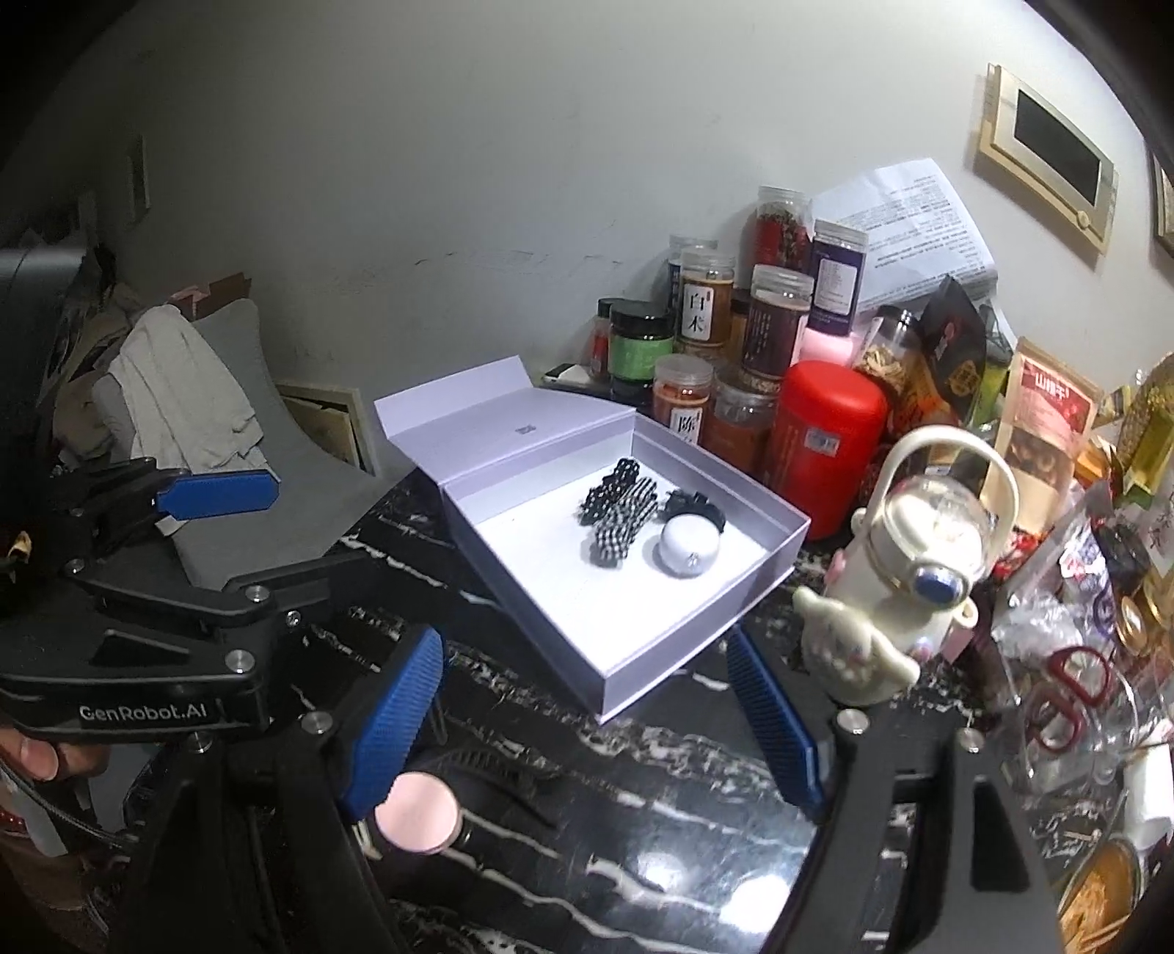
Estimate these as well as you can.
toward the grey box near (499,442), the camera-relative depth direction for the cream character kettle: farther
To place the round white compact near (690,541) at the cream character kettle, the robot would have to move it horizontally to the right in the image.
To be in the horizontal centre of the wrist-camera image, the red canister would need to be nudged to the left.
